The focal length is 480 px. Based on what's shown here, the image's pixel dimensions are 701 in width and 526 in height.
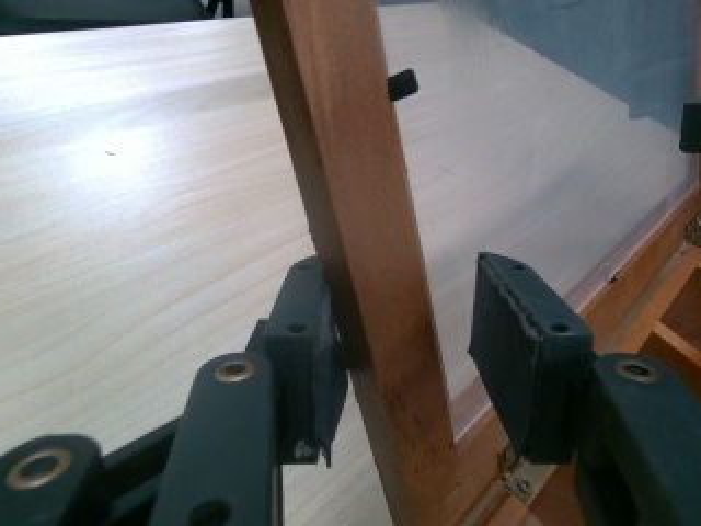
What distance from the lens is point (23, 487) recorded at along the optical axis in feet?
0.168

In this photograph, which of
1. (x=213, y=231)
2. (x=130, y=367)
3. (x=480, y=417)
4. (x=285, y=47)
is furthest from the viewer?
(x=213, y=231)

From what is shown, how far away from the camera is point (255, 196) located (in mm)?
253

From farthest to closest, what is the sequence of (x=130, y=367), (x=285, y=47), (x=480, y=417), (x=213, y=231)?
(x=213, y=231)
(x=130, y=367)
(x=480, y=417)
(x=285, y=47)

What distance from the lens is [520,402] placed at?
0.076m

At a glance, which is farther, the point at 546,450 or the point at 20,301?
the point at 20,301

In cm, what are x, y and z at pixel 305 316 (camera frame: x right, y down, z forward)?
(-0.7, 0.9, 7.7)

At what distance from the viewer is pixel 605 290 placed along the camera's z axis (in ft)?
0.578

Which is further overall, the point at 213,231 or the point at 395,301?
the point at 213,231

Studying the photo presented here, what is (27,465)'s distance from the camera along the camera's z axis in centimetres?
5.4

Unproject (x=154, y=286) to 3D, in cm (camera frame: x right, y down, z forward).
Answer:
(-8.2, 1.0, 20.0)

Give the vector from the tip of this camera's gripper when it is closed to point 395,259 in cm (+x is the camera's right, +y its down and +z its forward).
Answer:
(-0.4, -0.8, -3.0)

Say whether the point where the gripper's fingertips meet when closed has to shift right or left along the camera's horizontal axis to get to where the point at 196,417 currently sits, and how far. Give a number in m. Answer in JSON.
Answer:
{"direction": "left", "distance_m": 0.031}

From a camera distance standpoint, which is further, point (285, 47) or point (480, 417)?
point (480, 417)

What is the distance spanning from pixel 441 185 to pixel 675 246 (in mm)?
180

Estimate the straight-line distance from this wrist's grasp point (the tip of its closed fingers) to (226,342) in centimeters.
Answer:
10.1

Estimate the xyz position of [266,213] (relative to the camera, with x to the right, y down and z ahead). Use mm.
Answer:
(-43, -25, 246)

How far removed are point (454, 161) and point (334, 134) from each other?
38mm

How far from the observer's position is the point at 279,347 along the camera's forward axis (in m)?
0.072

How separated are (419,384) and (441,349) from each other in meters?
0.012

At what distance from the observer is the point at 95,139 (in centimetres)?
25.4

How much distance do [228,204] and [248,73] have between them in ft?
0.472

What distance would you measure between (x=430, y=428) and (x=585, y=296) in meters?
0.108

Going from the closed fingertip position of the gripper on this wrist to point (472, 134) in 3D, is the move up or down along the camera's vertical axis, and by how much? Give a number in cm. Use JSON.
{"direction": "up", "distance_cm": 3.7}

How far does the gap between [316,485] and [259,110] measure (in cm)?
23.4

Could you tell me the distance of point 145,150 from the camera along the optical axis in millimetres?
257

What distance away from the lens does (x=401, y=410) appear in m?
0.087
